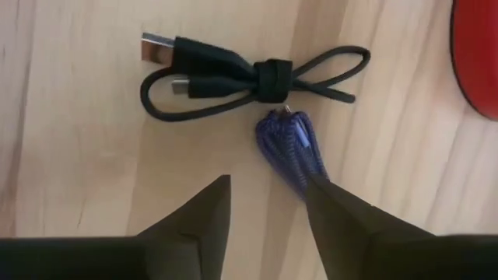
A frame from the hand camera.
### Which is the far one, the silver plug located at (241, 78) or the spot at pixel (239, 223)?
spot at pixel (239, 223)

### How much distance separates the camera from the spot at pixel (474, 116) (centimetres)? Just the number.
18.7

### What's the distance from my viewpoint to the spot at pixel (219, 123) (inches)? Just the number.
5.1

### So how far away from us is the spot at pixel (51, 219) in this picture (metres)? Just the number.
0.114

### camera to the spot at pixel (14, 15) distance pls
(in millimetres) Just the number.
98

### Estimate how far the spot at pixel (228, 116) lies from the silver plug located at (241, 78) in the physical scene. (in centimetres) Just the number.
2.5

